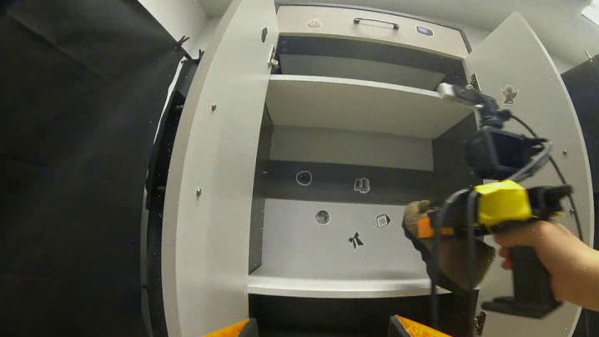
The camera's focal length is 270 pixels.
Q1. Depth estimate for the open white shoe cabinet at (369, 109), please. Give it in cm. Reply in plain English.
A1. The open white shoe cabinet at (369, 109) is at a depth of 64.9 cm.

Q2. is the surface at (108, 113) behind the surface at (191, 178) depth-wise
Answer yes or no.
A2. yes

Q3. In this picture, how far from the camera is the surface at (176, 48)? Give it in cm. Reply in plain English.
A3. The depth of the surface at (176, 48) is 108.3 cm.

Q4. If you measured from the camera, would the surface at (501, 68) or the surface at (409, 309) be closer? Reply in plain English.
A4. Of the two, the surface at (501, 68) and the surface at (409, 309), the one nearest the camera is the surface at (501, 68).

